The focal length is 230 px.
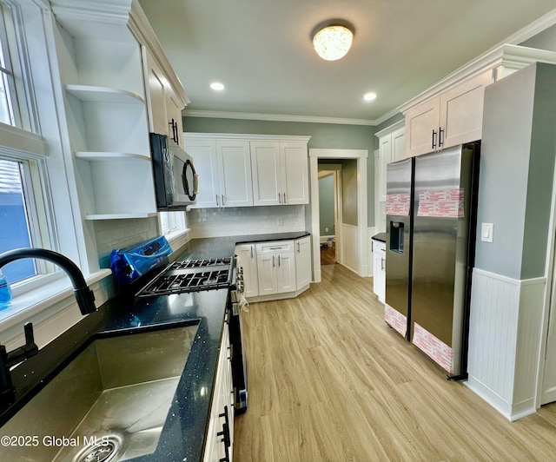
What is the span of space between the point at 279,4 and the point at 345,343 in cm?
276

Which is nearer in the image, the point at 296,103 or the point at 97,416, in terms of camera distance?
the point at 97,416

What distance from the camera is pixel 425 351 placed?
6.12 feet

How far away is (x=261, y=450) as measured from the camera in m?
1.27

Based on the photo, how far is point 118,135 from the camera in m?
1.22

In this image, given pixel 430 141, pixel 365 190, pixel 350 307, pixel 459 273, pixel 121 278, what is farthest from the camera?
pixel 365 190

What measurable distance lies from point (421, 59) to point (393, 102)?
1027 millimetres

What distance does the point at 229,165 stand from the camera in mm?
3133

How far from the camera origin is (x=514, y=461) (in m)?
1.17

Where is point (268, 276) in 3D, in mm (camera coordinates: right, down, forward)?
(-125, 626, 3102)

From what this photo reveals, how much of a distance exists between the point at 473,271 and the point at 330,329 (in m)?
1.39

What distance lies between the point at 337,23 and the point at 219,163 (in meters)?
1.98

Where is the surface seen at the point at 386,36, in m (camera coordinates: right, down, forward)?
(0.89, -1.60, 1.86)

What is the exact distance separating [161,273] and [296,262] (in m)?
1.92

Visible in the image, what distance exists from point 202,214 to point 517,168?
326 cm

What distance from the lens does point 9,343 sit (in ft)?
2.32

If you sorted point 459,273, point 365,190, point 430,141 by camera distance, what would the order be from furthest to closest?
1. point 365,190
2. point 430,141
3. point 459,273

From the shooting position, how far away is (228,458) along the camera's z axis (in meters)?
0.90

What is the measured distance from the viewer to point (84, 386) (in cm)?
81

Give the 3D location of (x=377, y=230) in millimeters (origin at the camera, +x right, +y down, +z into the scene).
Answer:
(1755, -8, 3988)

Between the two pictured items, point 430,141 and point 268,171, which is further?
point 268,171

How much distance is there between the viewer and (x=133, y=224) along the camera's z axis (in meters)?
1.55

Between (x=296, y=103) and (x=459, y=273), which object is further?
(x=296, y=103)
